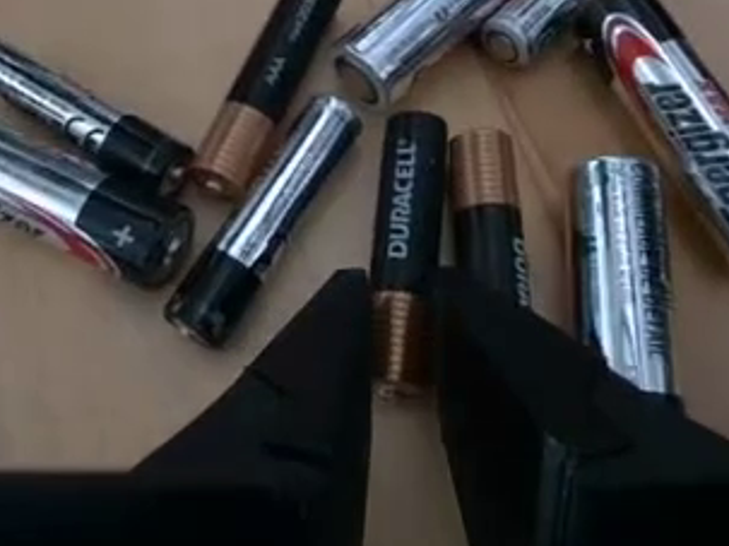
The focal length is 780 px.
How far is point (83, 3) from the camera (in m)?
0.15
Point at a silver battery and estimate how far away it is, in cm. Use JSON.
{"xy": [619, 256], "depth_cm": 10.8}
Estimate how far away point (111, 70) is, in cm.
13.9
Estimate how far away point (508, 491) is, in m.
0.07
